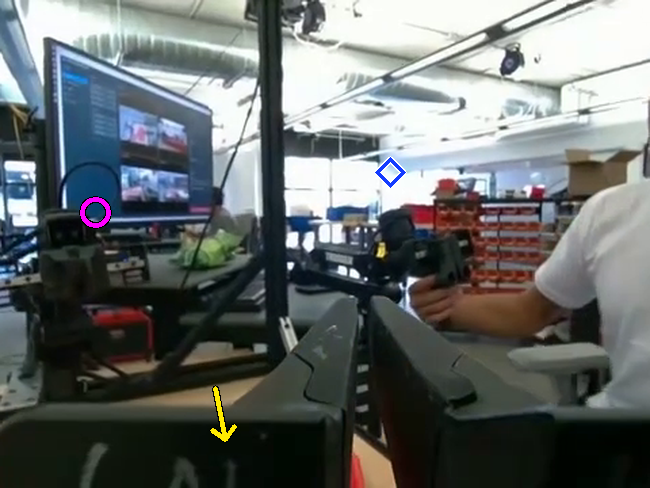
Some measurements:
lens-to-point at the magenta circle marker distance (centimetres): 109.4
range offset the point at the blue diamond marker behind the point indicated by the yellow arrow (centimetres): 565.3
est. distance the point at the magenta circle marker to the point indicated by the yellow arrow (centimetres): 120.7
